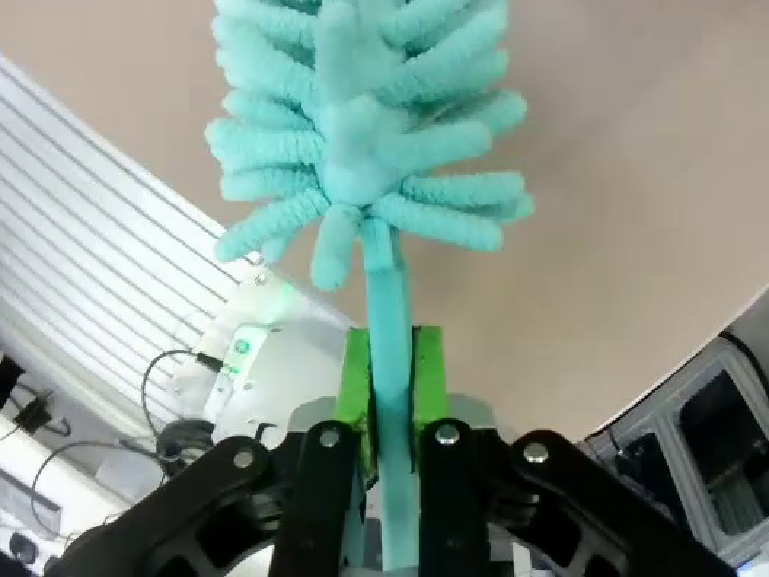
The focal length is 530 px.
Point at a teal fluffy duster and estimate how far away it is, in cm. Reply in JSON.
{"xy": [361, 22], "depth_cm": 9.5}
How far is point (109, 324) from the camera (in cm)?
58.5
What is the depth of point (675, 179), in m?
0.302
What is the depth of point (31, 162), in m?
0.497
